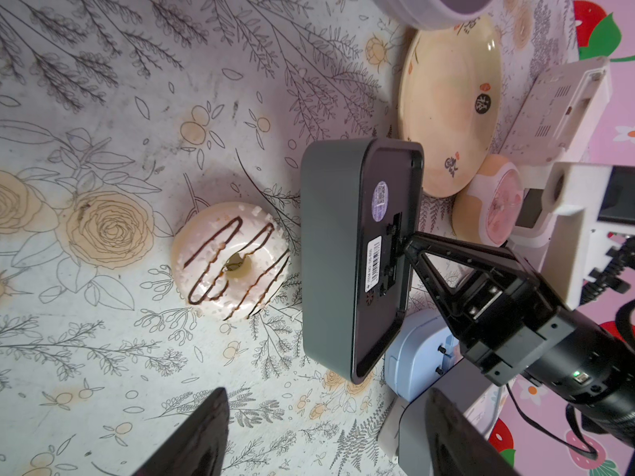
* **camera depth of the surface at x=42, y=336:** 140 mm
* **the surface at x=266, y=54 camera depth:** 164 mm
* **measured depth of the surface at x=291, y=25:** 167 mm
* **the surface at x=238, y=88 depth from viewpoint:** 161 mm
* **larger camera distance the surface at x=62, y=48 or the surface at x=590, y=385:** the surface at x=590, y=385
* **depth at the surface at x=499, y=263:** 154 mm
